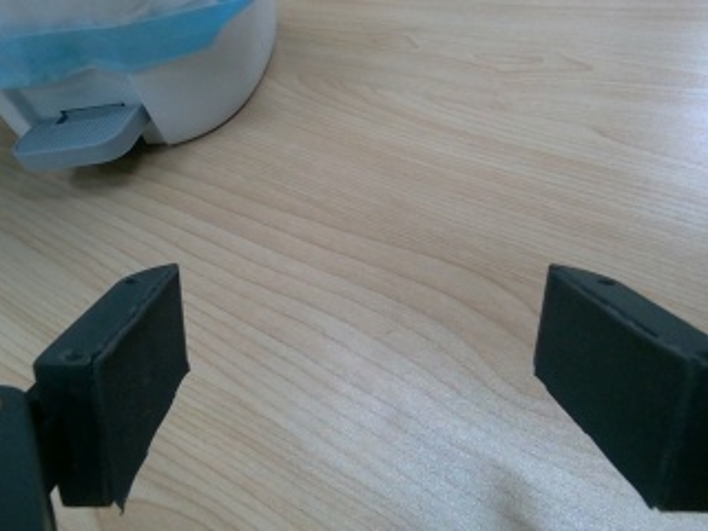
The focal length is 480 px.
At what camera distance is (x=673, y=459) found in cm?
7.1

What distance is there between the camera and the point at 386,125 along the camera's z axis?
0.250 m

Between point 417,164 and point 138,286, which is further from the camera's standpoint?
point 417,164

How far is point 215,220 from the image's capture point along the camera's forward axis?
0.224m

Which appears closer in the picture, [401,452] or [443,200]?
[401,452]

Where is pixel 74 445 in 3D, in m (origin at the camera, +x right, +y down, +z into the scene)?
(-0.039, 0.025, 0.064)

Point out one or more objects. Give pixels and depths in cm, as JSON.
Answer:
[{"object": "pedal", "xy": [76, 136], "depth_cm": 23.6}]

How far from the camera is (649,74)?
0.795ft

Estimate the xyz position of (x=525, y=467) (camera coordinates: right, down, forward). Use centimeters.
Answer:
(4.8, 5.7, 13.9)

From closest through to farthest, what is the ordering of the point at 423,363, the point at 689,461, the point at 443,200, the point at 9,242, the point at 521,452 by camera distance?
the point at 689,461, the point at 521,452, the point at 423,363, the point at 443,200, the point at 9,242

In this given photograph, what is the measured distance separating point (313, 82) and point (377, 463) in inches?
8.86

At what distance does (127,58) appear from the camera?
21.9 centimetres

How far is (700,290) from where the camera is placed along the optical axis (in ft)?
0.545

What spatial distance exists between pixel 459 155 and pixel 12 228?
23.5 centimetres

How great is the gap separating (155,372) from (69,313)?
0.484 feet

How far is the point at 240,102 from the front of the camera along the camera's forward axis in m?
0.276

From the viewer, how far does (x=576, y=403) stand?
92mm

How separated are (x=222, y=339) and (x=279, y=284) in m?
0.032
